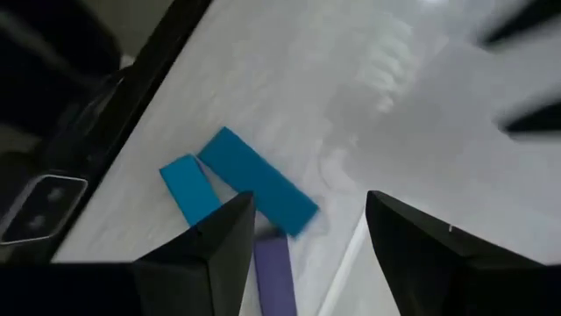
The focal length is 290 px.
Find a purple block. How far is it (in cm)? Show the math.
Pixel: (272, 254)
Opposite edges: (257, 280), (292, 275)
Size in pixels = sqrt((292 - 257)^2 + (280 - 275)^2) = 35 px
Actual size: about 2.4 cm
Distance from the camera = focal length * actual size / size in pixels = 290 * 2.4 / 35 = 19.9 cm
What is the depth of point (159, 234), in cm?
20.5
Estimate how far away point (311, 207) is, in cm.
20.3
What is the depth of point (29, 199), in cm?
15.7
